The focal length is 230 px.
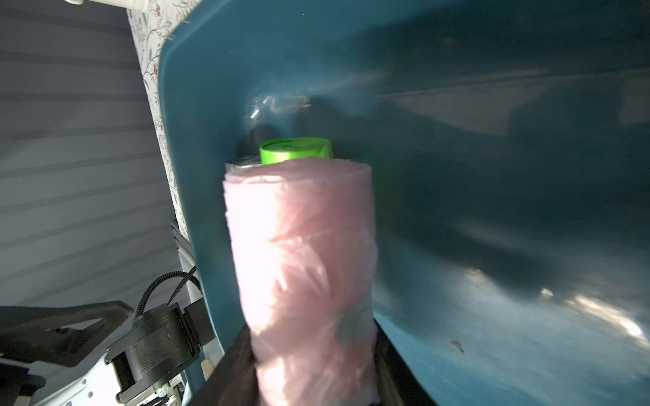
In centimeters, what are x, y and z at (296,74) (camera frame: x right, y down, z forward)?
(-1.1, -6.7, 13.2)

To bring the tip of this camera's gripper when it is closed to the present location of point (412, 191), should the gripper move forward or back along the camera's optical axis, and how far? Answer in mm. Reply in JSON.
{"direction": "forward", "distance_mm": 21}

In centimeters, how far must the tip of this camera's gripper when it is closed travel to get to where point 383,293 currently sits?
6.8

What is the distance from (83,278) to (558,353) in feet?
2.44

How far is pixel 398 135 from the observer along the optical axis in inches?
4.44

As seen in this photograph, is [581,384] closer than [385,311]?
Yes

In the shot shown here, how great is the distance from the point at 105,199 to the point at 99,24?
0.32 meters

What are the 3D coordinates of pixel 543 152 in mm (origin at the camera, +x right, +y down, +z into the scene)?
(80, -15, 80)

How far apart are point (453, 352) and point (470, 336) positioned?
1.5 centimetres

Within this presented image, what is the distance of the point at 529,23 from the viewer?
7.1cm

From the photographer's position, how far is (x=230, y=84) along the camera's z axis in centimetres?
14.8

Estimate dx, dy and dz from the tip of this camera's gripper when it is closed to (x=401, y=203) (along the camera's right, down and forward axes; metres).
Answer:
(0.046, -0.048, 0.027)

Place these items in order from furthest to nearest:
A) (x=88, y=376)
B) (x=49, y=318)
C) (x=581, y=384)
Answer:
1. (x=88, y=376)
2. (x=49, y=318)
3. (x=581, y=384)

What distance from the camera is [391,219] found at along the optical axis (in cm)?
12.8

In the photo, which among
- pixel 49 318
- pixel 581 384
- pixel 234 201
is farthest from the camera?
pixel 49 318

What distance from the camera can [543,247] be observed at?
0.09 m

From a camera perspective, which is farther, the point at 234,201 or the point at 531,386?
the point at 531,386

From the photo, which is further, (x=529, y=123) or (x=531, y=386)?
(x=531, y=386)

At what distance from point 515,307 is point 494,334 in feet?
0.06

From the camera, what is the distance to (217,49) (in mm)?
111

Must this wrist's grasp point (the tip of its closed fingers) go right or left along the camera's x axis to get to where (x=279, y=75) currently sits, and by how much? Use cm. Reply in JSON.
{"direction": "left", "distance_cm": 2.2}

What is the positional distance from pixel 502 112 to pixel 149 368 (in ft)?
1.34

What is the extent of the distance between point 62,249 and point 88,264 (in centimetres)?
5.7

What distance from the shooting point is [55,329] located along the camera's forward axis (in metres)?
0.15

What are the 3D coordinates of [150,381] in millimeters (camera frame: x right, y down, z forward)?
(-201, 208, 277)

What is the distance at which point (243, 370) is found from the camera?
6.9 cm

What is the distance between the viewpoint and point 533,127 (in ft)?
0.26
